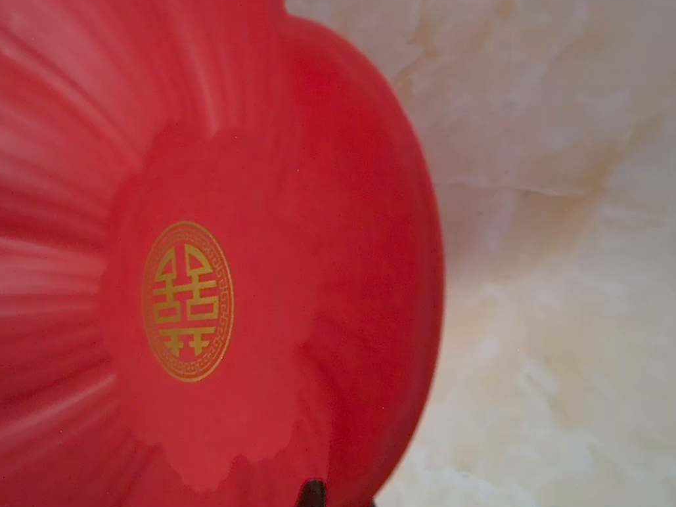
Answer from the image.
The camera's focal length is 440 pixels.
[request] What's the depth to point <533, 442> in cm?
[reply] 17.8 cm
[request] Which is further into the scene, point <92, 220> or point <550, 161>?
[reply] Point <92, 220>
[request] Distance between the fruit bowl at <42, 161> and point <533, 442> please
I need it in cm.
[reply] 24.0 cm
